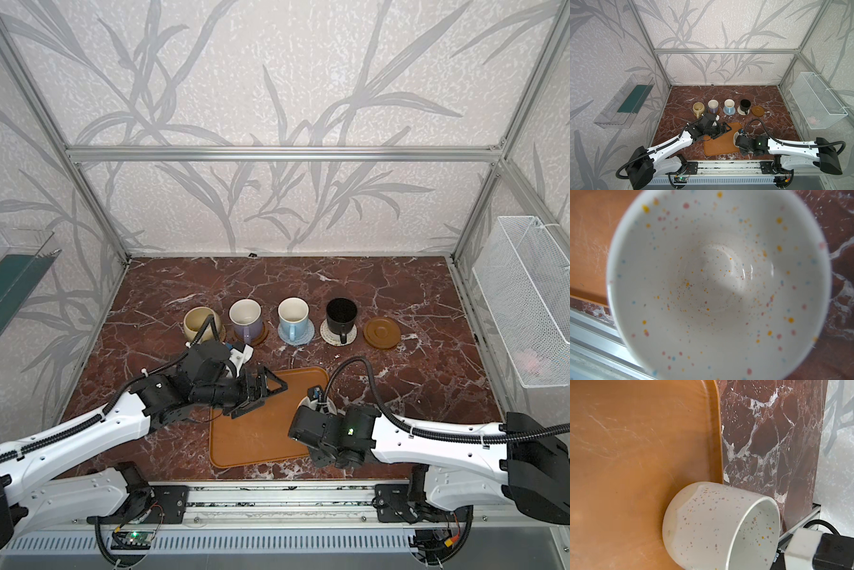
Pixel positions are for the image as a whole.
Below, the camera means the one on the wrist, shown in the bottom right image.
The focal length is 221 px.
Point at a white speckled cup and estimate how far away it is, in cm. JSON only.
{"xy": [709, 535], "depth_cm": 17.0}
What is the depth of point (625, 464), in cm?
18.6
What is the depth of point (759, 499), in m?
0.183
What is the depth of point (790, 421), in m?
0.431
